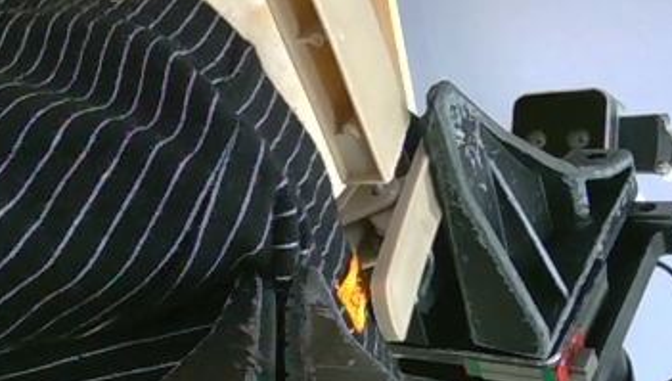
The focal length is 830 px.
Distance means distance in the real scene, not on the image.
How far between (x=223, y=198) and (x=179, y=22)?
44mm

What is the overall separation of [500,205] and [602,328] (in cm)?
5.1

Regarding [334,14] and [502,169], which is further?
[502,169]

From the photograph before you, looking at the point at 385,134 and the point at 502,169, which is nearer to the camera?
the point at 385,134

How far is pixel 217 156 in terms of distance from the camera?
0.14 metres

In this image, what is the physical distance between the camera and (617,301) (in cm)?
26.4

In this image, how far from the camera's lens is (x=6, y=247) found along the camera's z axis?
0.428 ft

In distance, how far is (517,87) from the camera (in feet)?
2.19

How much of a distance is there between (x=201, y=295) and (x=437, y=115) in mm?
104

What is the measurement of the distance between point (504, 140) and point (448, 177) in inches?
1.30

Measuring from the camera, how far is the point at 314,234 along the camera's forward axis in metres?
0.15

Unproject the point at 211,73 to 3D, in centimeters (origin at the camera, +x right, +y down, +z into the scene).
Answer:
(-2.4, -2.2, 15.7)

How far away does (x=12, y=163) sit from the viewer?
13.2cm

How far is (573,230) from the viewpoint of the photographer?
27.0 centimetres

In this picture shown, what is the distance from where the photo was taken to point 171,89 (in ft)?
0.48

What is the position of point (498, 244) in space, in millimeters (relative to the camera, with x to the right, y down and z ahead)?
(43, 14, 226)

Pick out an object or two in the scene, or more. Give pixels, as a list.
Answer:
- orange sticker (351, 290)

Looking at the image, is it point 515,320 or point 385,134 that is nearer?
point 385,134
